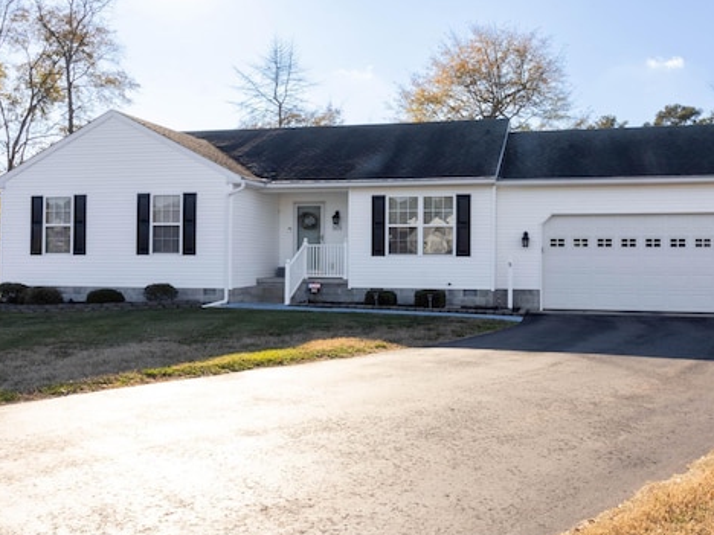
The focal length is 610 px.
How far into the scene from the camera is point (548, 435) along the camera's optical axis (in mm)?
5142

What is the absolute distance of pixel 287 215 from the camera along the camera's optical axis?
18.0m

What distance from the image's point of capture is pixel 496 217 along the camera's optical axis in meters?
15.5

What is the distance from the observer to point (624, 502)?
3663 mm

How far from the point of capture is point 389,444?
4953 millimetres

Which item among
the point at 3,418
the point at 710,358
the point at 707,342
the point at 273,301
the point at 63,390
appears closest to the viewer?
the point at 3,418

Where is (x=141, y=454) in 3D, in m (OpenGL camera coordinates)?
(-1.63, -1.42, -4.79)

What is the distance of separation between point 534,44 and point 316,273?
21.4 m

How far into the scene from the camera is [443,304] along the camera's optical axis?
1520cm

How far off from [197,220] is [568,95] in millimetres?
22326

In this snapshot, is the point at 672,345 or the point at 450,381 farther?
the point at 672,345

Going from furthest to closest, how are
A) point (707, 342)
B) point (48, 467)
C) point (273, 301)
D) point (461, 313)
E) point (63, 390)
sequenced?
point (273, 301), point (461, 313), point (707, 342), point (63, 390), point (48, 467)

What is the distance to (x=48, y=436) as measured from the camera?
17.3 ft

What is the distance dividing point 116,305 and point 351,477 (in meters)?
13.1

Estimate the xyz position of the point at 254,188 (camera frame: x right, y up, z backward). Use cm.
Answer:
(-275, 214, -1653)

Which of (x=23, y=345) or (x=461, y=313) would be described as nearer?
(x=23, y=345)

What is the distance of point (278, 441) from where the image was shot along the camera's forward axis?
5.09 m

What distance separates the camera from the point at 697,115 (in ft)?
124

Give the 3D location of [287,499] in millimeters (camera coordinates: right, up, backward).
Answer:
(-424, -1434, -3861)

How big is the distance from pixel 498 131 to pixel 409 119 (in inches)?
627

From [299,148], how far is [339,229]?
334 centimetres

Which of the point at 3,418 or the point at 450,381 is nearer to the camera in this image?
the point at 3,418

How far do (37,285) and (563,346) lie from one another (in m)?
14.1
